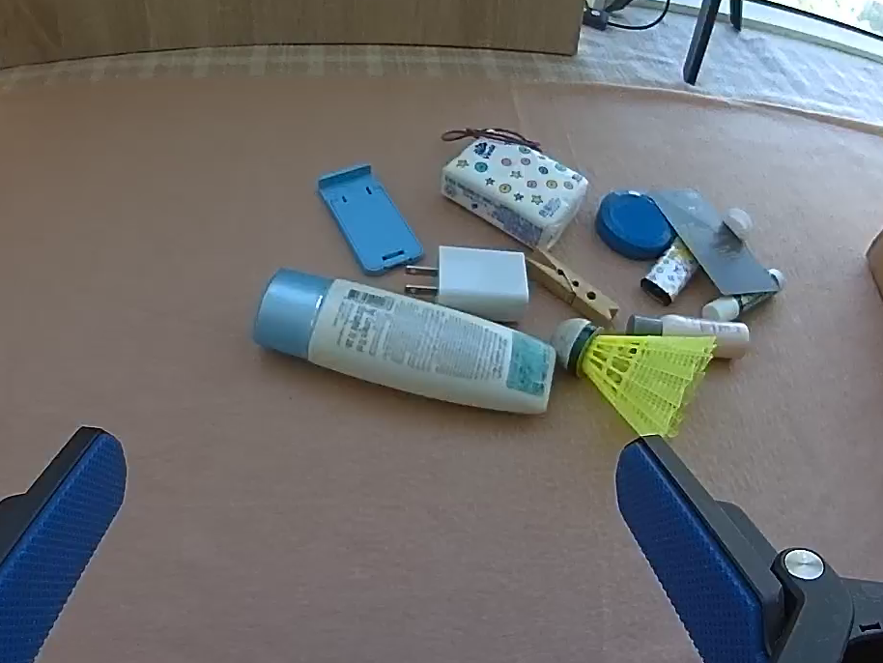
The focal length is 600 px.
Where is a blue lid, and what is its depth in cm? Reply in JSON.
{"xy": [291, 302], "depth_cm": 28.0}
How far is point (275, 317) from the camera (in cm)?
27.8
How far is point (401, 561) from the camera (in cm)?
23.0
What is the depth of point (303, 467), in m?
0.257
